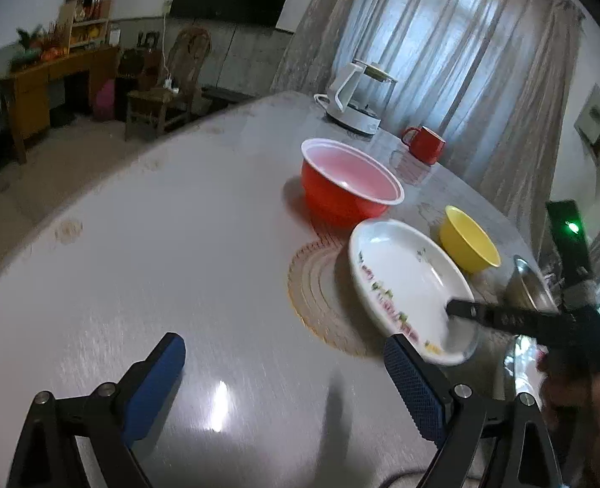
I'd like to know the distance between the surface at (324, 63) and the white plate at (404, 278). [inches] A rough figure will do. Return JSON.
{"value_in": 71}
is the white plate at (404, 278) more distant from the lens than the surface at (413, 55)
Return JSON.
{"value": false}
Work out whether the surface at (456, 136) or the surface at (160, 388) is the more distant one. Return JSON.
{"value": "surface at (456, 136)"}
